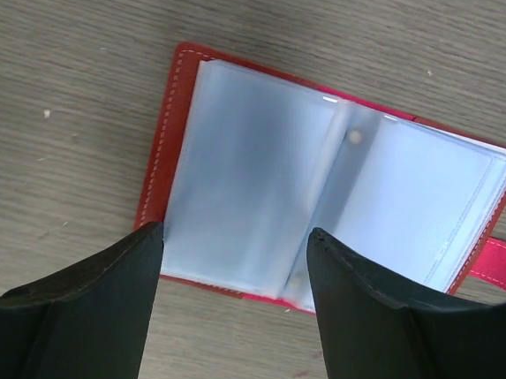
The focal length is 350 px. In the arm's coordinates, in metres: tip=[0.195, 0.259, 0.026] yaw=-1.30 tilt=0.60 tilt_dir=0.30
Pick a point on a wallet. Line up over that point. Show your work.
Wallet: pixel (267, 155)
Where the gripper would land: (233, 228)
Offset right in the picture ≈ 0.013 m
Offset up in the picture ≈ 0.034 m
Picture right, in the arm's axes = (cos(yaw), sin(yaw)) = (cos(-1.30), sin(-1.30)) = (0.267, -0.964)
Picture up, in the arm's axes = (-sin(yaw), cos(yaw)) = (0.964, 0.267)
Move = offset right × picture right + offset up × picture up = 0.013 × (0.267, -0.964) + 0.034 × (0.964, 0.267) = (0.036, -0.003) m
Goal = tip + move = (0.195, 0.259) + (0.036, -0.003) = (0.231, 0.256) m
Length of the move = √(0.036² + (-0.003)²) = 0.036 m
Lined up to begin with (within 0.02 m)? 0.036 ≥ 0.02, so no
